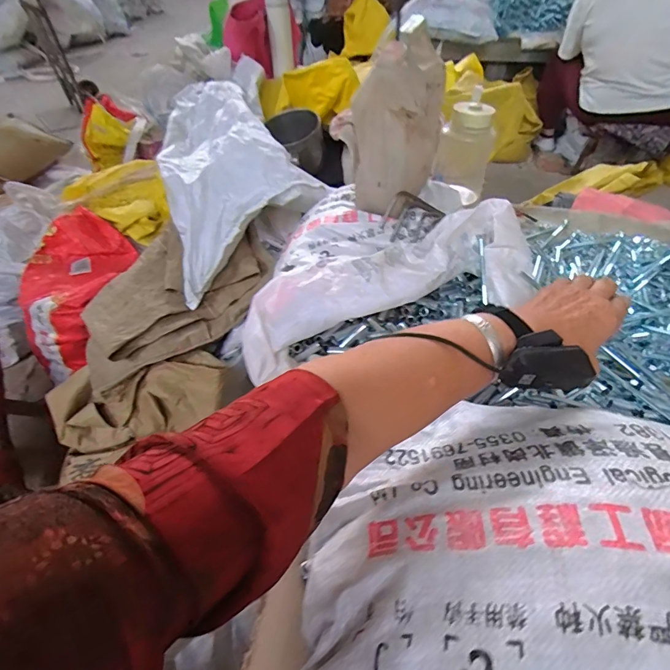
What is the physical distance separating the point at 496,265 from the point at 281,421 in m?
0.37

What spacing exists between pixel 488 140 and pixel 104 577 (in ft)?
2.40

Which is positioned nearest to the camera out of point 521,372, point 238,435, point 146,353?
point 238,435

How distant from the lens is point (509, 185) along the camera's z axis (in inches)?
82.41

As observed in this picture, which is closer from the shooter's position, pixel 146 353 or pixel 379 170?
pixel 379 170

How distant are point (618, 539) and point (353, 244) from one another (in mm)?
462

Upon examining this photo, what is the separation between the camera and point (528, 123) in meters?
1.90

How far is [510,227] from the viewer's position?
0.50 meters

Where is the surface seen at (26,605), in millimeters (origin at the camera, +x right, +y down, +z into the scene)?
(-101, 89, 133)

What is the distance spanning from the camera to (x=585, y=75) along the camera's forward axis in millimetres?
1601

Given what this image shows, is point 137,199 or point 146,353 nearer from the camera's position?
point 146,353

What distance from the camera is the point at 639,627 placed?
0.699ft

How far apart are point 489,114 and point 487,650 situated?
0.69 meters

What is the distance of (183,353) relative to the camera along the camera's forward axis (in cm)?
70.9

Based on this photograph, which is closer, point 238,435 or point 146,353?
point 238,435

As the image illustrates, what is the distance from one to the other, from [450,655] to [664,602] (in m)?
0.12

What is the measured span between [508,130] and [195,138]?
2.784ft

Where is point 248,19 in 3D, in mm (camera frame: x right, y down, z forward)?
(-236, -858, 1099)

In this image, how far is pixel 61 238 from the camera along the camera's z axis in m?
0.84

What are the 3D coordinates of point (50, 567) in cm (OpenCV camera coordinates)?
(-10.1, 8.3, 14.4)

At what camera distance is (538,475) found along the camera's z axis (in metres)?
0.29

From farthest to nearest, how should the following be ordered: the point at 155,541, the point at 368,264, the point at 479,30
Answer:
the point at 479,30, the point at 368,264, the point at 155,541

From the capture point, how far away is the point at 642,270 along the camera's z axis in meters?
0.63
